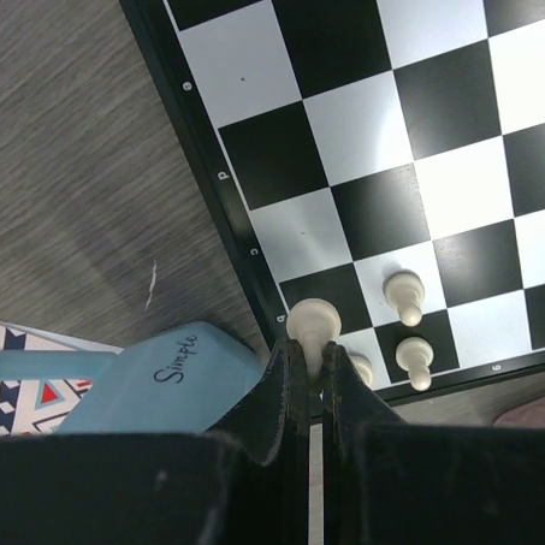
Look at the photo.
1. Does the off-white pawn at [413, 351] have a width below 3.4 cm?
Yes.
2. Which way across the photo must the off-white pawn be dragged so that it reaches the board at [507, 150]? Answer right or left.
Right.
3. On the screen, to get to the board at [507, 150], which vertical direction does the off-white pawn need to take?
Up.
